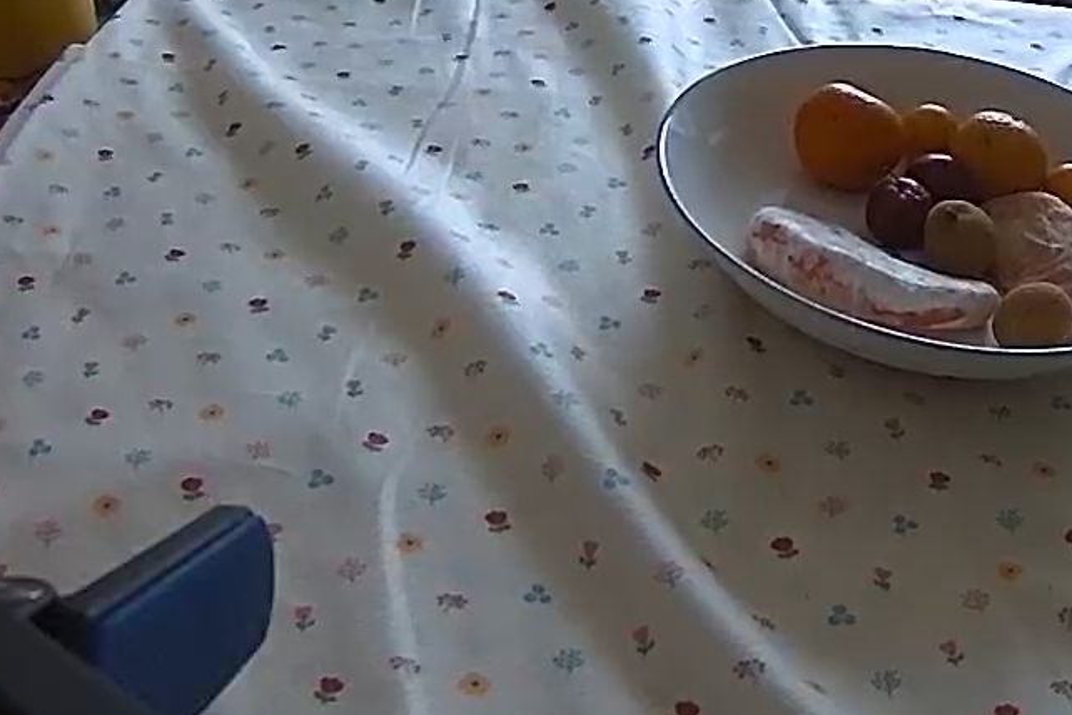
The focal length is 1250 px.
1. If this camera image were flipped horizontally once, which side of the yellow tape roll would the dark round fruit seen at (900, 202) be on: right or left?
left
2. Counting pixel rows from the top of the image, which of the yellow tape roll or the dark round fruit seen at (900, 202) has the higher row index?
the dark round fruit
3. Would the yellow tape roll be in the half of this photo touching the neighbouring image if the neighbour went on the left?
yes
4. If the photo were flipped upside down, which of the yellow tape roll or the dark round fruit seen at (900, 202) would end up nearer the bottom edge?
the yellow tape roll
